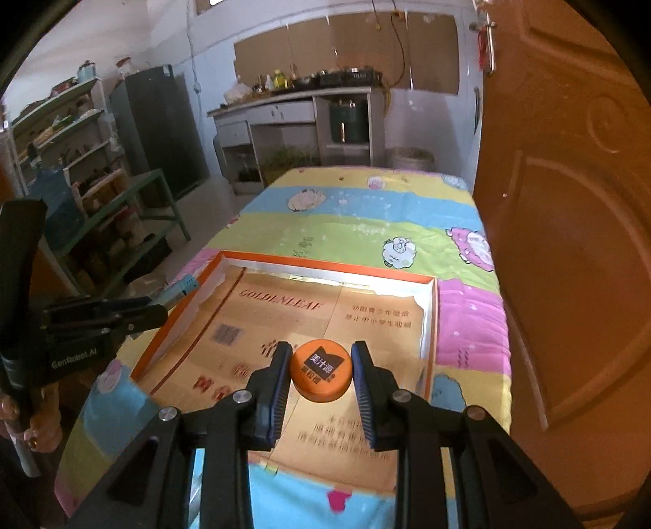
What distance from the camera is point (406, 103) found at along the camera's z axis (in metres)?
1.343

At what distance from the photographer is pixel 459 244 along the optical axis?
350 mm

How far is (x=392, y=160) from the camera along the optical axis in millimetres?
1345

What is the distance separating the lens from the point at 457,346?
0.766 feet

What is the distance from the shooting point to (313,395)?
10.5cm

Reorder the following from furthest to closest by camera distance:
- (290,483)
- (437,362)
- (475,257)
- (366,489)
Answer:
1. (475,257)
2. (437,362)
3. (290,483)
4. (366,489)

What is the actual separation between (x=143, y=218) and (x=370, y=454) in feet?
7.122

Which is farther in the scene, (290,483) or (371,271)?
(371,271)

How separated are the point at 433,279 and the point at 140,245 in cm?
174.3

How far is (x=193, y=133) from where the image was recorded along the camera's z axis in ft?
6.898

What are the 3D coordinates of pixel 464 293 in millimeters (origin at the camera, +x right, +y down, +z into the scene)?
(178, 12, 281)

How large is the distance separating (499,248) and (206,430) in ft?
2.266

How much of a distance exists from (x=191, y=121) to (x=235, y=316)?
111.04 inches

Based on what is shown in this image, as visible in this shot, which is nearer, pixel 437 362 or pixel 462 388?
pixel 462 388

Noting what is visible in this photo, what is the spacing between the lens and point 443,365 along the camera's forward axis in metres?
0.222

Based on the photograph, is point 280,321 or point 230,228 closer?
point 280,321

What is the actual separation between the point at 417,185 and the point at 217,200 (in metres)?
1.889

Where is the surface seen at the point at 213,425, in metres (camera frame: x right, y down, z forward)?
(-0.034, 0.043, 0.062)

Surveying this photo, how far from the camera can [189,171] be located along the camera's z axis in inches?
89.74

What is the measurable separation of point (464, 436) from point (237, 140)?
193.8 cm

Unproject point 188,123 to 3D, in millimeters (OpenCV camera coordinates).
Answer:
(-1456, -1743, 2002)

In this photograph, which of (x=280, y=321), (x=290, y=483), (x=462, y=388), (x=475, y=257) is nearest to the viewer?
(x=290, y=483)

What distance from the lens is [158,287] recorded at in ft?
2.566
